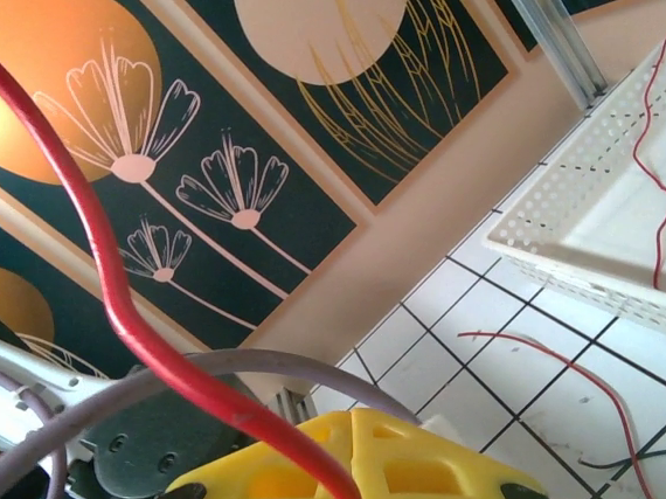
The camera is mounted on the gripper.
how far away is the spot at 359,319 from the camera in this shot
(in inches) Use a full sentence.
In this image, the depth of the spot at 359,319 is roughly 30.8 in.

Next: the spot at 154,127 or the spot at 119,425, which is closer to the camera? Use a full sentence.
Looking at the spot at 154,127 and the spot at 119,425, the camera sits closer to the spot at 119,425.

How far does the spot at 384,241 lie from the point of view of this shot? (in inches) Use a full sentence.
The camera depth at the spot at 384,241 is 30.0 in.

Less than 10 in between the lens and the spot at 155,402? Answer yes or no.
Yes.

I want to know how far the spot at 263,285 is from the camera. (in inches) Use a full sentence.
From where the picture was taken, the spot at 263,285 is about 29.0 in away.

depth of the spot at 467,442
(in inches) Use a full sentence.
Measured from the camera, the spot at 467,442 is 17.3 in away.

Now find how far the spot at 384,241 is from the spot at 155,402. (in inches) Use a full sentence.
The vector from the spot at 155,402 to the spot at 384,241 has a length of 24.0 in.

